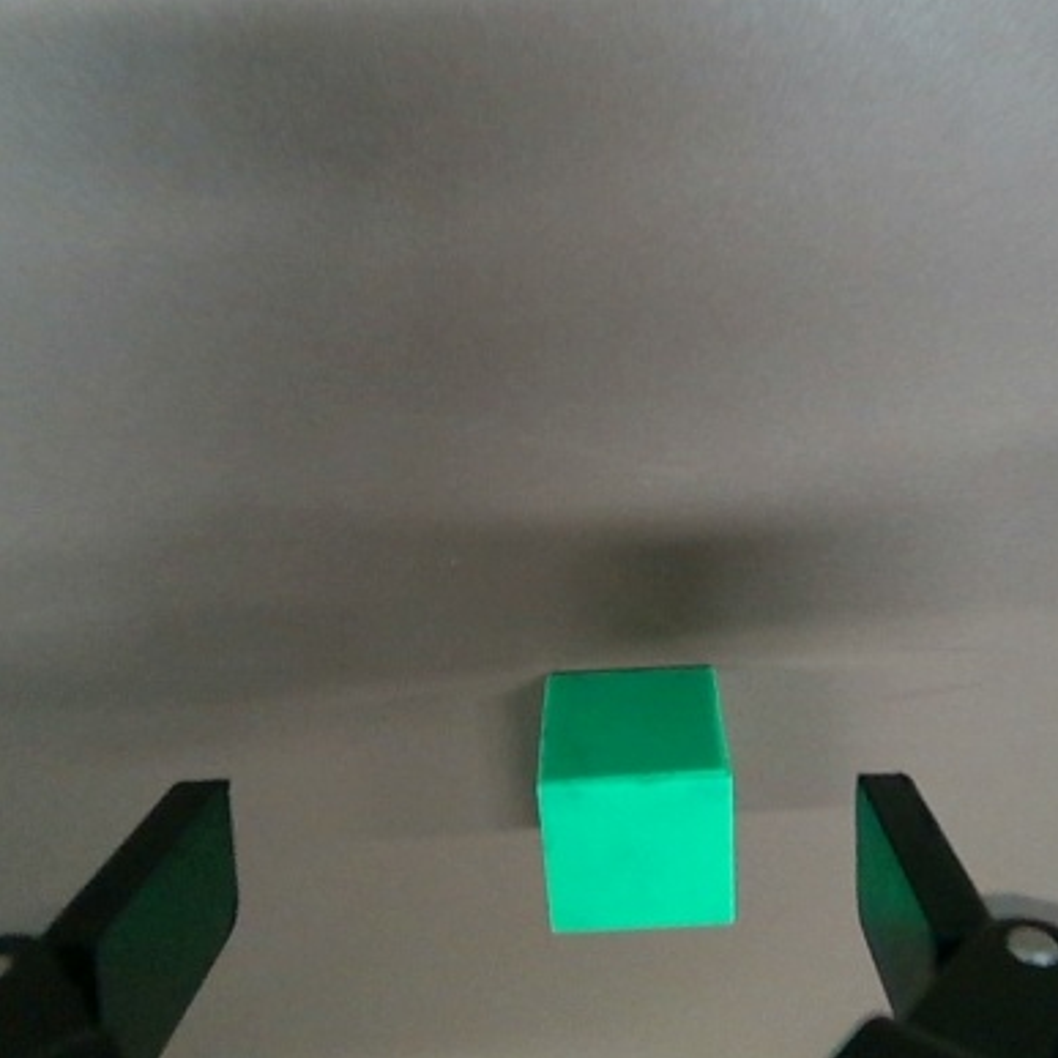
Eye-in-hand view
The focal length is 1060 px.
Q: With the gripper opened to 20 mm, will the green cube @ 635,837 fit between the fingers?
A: no
